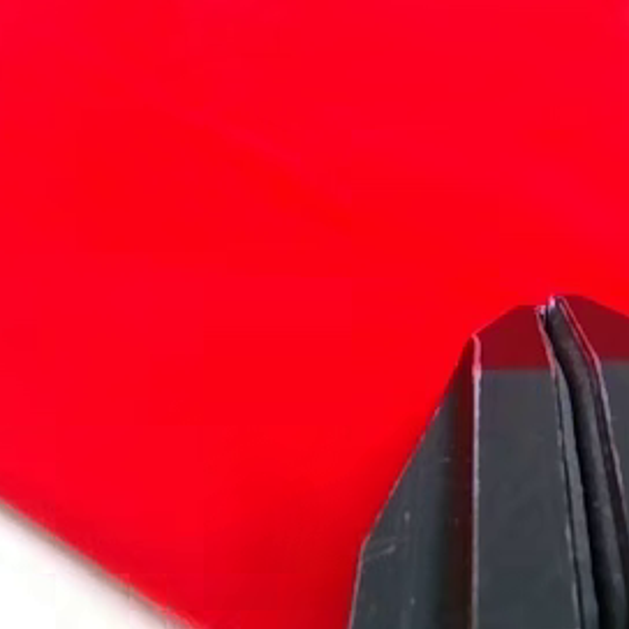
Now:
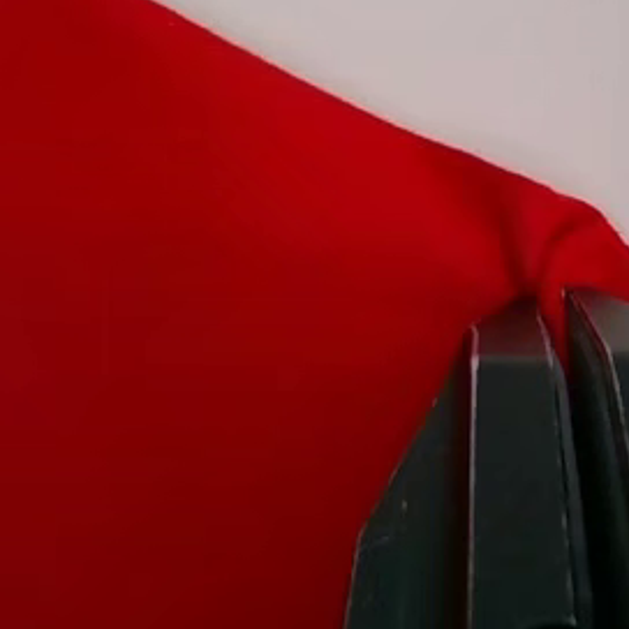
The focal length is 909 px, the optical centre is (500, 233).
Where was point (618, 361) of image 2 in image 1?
on the gripper
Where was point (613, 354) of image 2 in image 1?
on the gripper
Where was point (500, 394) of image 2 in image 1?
on the gripper
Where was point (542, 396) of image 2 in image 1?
on the gripper
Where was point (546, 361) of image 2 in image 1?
on the gripper
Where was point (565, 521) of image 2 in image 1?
on the gripper
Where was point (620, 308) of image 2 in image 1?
on the gripper
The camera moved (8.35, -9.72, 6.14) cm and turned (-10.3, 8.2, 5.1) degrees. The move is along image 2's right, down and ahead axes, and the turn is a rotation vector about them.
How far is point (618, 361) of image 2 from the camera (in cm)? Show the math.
Same point in image 1: it moves with the camera, so can't triangulate
Depth by eye ≈ 7.3 cm
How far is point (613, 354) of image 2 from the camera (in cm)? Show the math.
Same point in image 1: it moves with the camera, so can't triangulate
Depth by eye ≈ 7.4 cm
